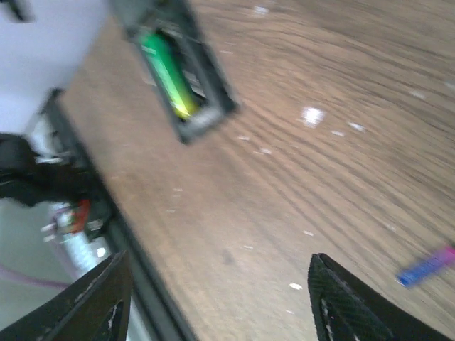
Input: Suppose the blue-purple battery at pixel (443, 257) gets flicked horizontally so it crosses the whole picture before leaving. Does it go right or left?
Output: Left.
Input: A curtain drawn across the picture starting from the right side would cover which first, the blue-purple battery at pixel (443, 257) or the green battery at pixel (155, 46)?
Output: The blue-purple battery.
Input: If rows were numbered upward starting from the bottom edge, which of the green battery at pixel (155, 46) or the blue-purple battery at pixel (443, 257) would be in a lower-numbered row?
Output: The blue-purple battery.
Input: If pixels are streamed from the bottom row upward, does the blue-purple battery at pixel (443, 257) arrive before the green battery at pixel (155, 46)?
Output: Yes.
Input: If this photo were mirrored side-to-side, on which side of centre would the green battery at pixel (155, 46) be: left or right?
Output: Right.
